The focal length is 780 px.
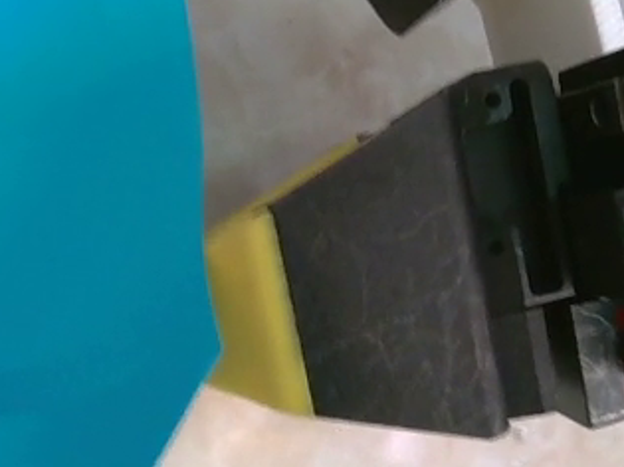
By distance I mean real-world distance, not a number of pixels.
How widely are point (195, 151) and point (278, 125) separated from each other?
0.035 m

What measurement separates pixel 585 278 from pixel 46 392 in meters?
0.112

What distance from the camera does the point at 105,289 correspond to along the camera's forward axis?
17.9 centimetres

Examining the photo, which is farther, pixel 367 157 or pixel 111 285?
pixel 111 285

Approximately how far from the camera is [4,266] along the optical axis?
167mm

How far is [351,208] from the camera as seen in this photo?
127 millimetres

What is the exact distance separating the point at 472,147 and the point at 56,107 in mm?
102

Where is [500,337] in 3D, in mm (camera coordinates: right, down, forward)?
(32, 18, 130)

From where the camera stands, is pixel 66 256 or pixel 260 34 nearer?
pixel 66 256

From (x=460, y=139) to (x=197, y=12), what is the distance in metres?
0.115

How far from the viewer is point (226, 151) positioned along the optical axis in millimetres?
211

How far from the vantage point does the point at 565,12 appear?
5.98 inches

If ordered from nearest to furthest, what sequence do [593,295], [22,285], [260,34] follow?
[593,295], [22,285], [260,34]

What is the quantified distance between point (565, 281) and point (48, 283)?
0.357ft

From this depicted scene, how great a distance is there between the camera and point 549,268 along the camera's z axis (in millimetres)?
127

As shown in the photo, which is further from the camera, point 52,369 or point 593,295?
point 52,369

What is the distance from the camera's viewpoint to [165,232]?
0.191 meters

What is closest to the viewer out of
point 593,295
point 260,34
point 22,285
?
point 593,295

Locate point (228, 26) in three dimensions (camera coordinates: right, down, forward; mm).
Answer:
(-23, -58, 220)

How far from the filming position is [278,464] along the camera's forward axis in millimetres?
201

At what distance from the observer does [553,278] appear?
12.5cm

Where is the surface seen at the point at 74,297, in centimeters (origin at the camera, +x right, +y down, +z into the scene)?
(-5.2, 1.4, 17.4)

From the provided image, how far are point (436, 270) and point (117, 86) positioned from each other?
0.331 ft
